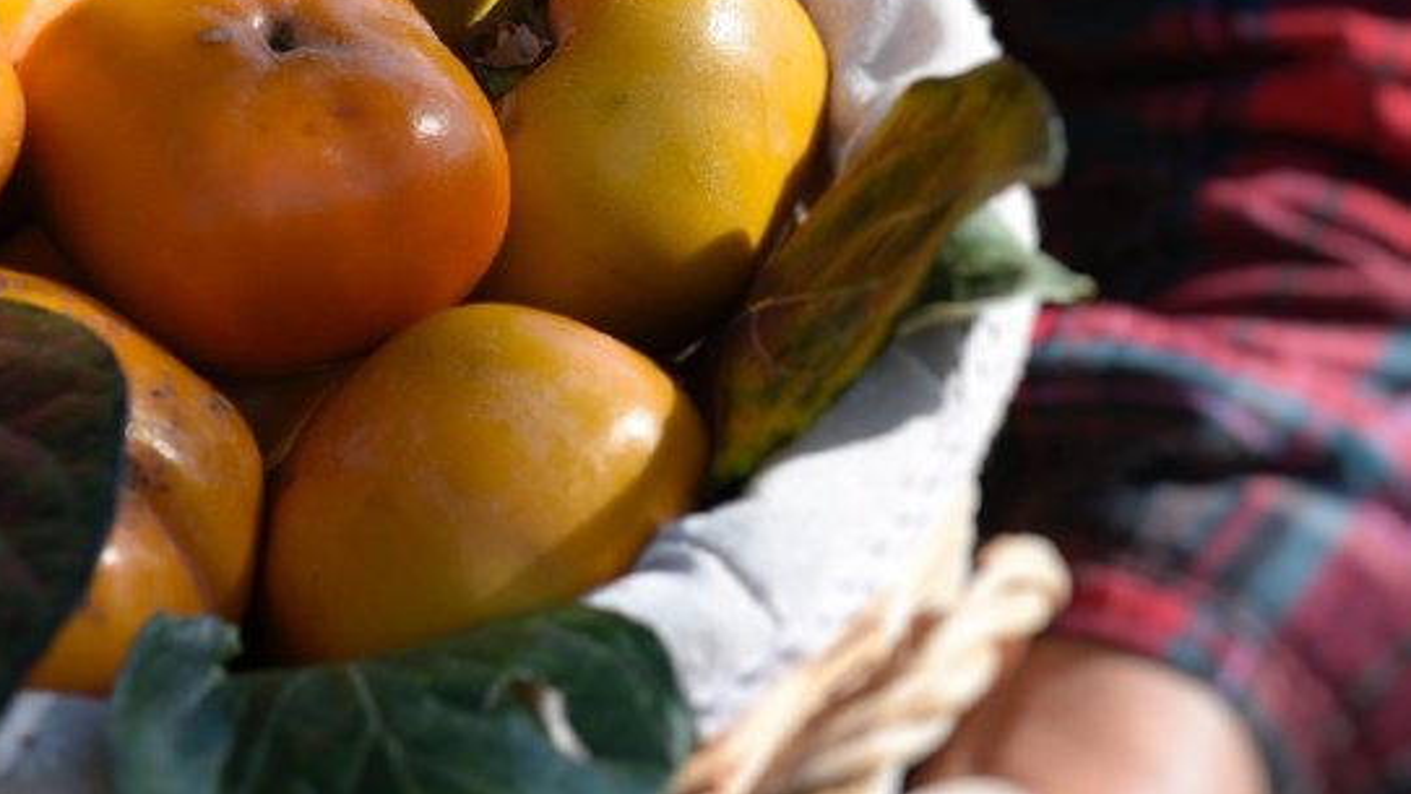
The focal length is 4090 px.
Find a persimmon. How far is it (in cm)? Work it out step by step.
Location: (259, 152)
Edges: (22, 61), (495, 243)
Size in pixels = √((495 - 22)² + (243 - 61)²) = 507 px
Real size ≈ 7.2 cm
Distance = focal length × real size / size in pixels = 4090 × 7.2 / 507 = 58.1 cm
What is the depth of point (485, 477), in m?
0.556
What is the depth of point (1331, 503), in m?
0.793
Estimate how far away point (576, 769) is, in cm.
51.8
